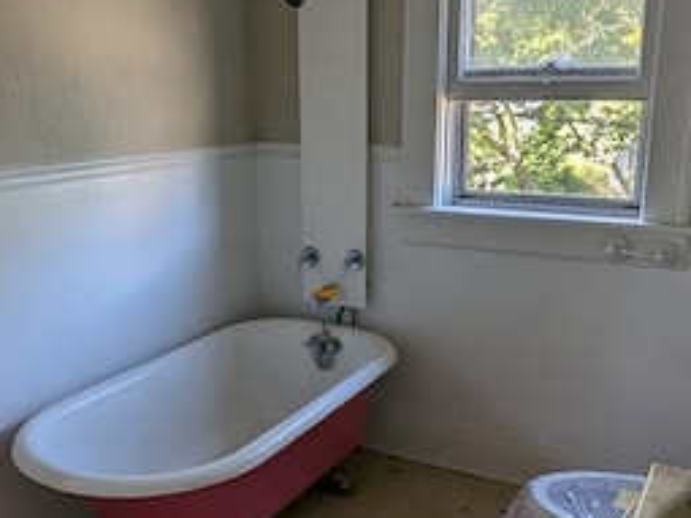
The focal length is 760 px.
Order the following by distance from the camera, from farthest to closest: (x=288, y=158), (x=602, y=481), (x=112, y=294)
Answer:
(x=288, y=158) > (x=112, y=294) > (x=602, y=481)

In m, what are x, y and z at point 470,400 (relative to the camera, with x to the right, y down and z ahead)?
(0.47, 0.54, 2.91)

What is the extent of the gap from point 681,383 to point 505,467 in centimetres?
71

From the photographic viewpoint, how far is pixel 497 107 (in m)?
2.74

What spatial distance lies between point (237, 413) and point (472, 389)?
94 cm

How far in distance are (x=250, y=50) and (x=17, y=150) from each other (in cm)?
118

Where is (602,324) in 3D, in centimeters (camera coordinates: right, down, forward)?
(88, 23, 264)

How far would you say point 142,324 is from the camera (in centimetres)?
272

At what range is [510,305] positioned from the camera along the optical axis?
278 centimetres

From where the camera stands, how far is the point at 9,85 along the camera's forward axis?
2131mm

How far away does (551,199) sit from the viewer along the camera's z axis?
2.72 meters

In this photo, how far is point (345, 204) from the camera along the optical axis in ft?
9.73

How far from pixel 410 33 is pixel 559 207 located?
80 centimetres

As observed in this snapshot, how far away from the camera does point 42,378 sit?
2.32 m

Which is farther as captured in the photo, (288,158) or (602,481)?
(288,158)

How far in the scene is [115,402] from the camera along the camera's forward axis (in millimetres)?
2473

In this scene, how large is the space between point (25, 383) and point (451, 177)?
1.62 metres

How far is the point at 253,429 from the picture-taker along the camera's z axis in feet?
9.98

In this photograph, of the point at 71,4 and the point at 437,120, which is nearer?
the point at 71,4

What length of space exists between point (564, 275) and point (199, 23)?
5.22 feet

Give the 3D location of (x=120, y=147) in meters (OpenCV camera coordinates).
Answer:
(-0.75, -0.36, 2.53)

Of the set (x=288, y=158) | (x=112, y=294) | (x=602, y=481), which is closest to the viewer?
(x=602, y=481)

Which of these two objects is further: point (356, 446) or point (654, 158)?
point (356, 446)
